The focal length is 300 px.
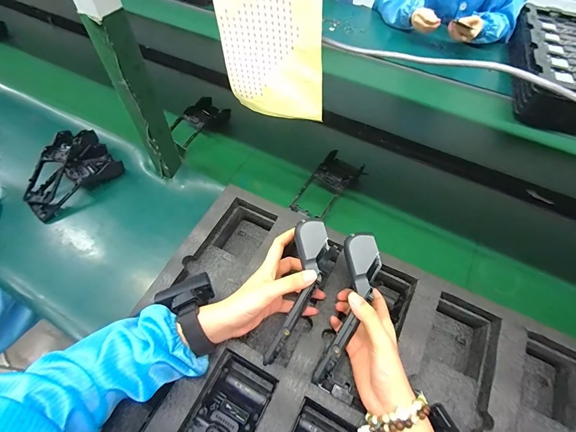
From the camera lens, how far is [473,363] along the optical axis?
0.43 meters

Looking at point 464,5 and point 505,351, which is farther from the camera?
point 464,5

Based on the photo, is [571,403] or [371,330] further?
[571,403]

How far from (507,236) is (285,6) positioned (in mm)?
652

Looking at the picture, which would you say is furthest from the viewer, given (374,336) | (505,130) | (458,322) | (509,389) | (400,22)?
(400,22)

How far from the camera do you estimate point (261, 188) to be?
64.4 cm

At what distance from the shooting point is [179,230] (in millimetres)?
591

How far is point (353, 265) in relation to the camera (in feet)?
1.18

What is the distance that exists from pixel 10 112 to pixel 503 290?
117.7 cm

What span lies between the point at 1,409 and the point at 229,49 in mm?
415

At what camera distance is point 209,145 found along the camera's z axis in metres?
0.71

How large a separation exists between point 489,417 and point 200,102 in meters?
0.79

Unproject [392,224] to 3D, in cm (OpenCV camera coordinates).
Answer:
(20.7, 1.8, 59.8)

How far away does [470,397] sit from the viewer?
0.39 metres

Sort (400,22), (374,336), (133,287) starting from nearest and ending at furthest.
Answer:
(374,336) < (133,287) < (400,22)

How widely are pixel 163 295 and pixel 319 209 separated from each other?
338mm

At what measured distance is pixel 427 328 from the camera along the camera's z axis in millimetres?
407

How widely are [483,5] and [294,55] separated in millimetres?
1111

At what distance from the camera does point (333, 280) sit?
0.44 meters

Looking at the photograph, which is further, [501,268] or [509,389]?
[501,268]

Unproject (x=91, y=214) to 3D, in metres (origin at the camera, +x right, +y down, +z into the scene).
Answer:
(-0.392, -0.003, 0.601)

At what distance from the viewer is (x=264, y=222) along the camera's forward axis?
1.765 ft

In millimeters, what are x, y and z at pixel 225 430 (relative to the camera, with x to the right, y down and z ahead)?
(-75, 260, 366)
